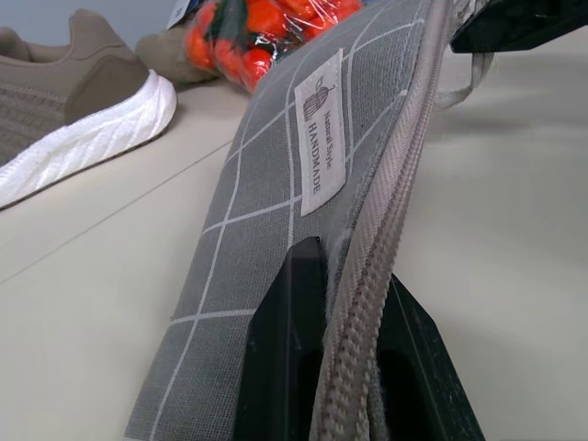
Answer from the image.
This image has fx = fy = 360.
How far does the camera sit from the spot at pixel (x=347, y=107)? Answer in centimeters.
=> 11.1cm
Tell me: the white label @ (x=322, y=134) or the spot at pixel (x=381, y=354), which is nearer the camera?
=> the spot at pixel (x=381, y=354)
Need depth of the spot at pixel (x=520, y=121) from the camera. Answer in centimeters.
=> 17.7cm
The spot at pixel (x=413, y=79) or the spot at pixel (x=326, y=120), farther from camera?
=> the spot at pixel (x=326, y=120)
